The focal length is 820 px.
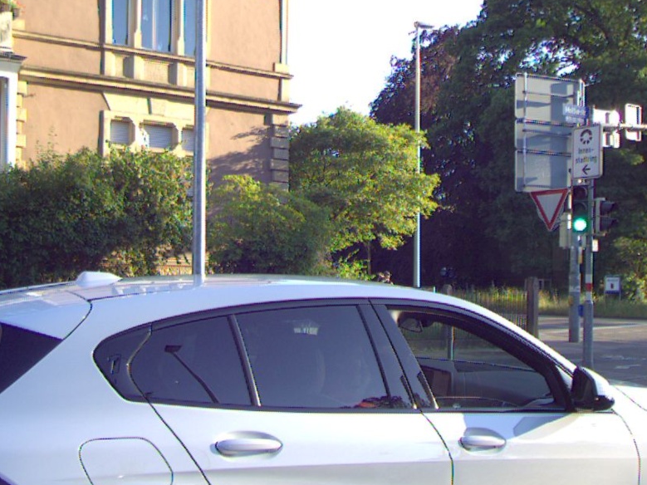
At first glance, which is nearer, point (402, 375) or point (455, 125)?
point (402, 375)

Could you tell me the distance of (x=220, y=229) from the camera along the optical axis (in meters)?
15.6

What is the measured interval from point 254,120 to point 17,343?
19.1 metres

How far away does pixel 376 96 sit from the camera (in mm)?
66136

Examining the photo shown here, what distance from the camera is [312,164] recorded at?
72.3 ft

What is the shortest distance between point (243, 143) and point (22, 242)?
802cm

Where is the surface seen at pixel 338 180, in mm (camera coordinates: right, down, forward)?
(334, -1562, 21740)

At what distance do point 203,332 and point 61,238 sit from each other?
12380 millimetres

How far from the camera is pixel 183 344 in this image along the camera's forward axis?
2589 mm

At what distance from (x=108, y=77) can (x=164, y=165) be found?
10.8ft

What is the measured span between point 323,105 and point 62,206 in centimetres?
1178

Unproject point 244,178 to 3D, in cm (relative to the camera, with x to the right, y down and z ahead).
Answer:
(-174, -133, 1754)

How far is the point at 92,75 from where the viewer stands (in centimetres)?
1845

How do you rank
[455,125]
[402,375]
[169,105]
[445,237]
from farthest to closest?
1. [445,237]
2. [455,125]
3. [169,105]
4. [402,375]

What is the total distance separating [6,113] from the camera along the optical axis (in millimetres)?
16899

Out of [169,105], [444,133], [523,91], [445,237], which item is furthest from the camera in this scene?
[445,237]

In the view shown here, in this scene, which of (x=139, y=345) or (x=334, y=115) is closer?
(x=139, y=345)

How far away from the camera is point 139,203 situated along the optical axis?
15.7 m

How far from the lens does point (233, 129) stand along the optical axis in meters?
20.9

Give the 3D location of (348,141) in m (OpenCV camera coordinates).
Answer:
(0.60, -2.61, 22.37)

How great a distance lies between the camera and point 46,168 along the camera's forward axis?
46.6 ft

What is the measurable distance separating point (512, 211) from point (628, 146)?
7.01 m

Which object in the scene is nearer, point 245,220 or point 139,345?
point 139,345
